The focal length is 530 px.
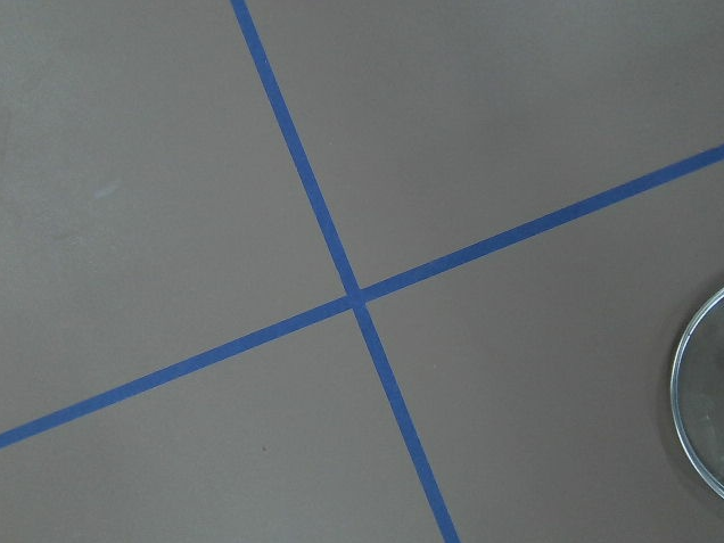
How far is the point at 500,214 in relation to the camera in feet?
1.23

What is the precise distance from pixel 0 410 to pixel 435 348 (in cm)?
32.9

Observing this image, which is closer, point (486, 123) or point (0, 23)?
point (486, 123)

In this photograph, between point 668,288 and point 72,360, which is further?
point 72,360

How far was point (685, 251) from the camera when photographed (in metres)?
0.37

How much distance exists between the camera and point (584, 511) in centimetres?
36.4

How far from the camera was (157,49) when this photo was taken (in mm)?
397

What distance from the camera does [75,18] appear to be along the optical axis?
0.40 m

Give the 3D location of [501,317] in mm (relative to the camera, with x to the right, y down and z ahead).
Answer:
(98, 32, 373)

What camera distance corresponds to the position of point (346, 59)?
0.39m

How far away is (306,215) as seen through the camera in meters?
0.39

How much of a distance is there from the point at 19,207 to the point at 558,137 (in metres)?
0.40

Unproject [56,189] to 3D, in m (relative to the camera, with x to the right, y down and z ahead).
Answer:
(-0.231, -0.062, 0.399)

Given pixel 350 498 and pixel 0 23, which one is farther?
pixel 0 23

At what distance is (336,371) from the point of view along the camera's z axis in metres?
0.38

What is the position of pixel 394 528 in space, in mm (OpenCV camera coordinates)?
(23, 182, 373)

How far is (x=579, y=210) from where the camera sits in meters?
0.37

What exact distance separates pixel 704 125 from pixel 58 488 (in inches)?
21.03

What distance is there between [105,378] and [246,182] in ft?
0.59

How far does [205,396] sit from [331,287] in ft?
0.40

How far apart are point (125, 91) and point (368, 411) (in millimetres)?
299
